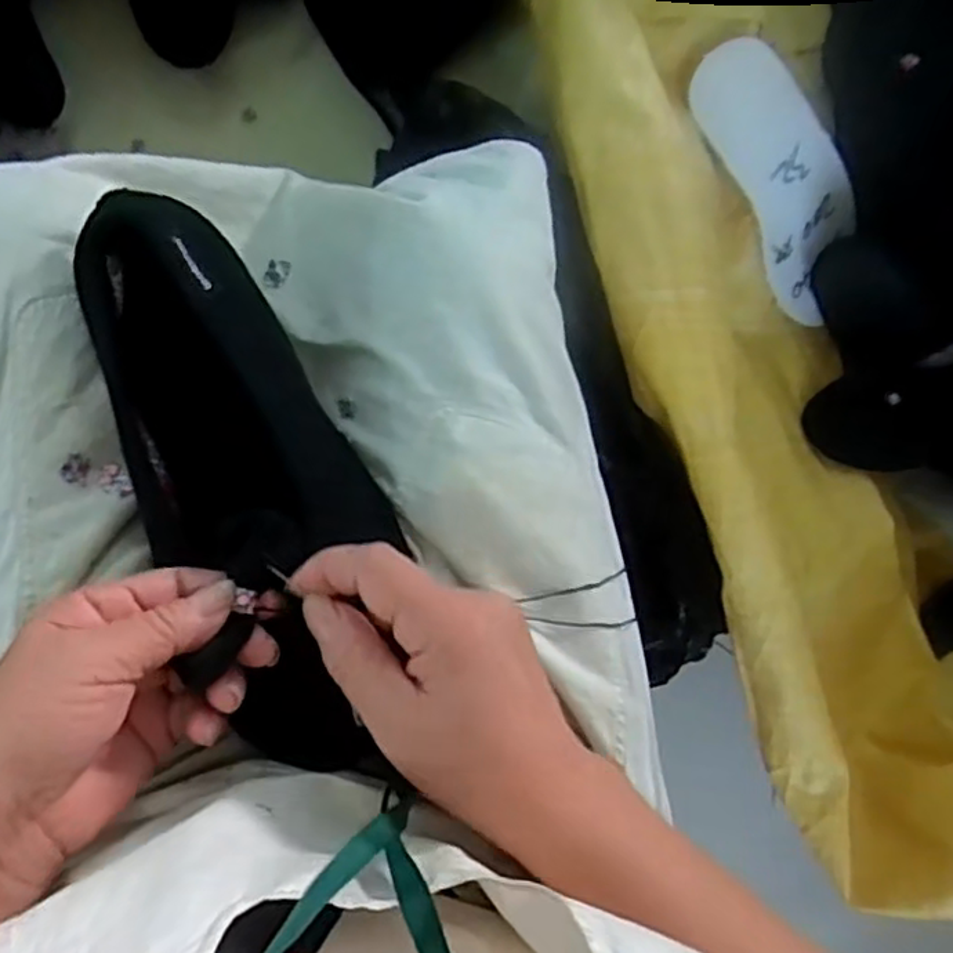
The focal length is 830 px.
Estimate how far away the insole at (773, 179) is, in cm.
73.2
